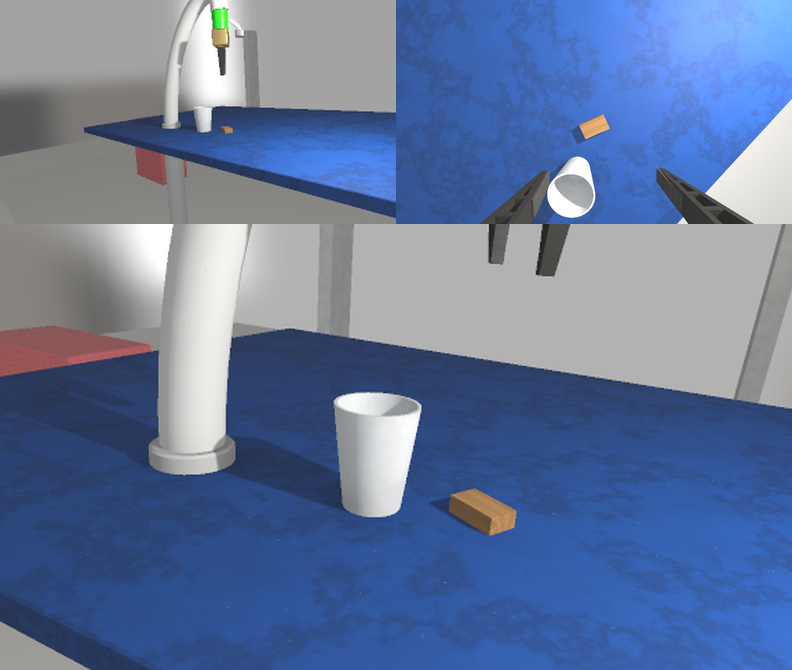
Input: What distance is the cup @ <572, 189> from the camera at? Answer in centimetres. Round it.
Output: 36 centimetres
Input: What depth would a depth sensor at the camera report for point <420, 177>? Answer in centimetres. Round it.
Output: 39 centimetres
Input: Quick one: depth of the block @ <594, 126>? Answer in centimetres. Round it.
Output: 36 centimetres
Input: I want to know how far point <397, 32> is from the block @ <594, 126>. Answer in centimetres. Round it.
Output: 46 centimetres
Input: Say the depth of point <597, 155>. Answer in centimetres. Round it.
Output: 38 centimetres
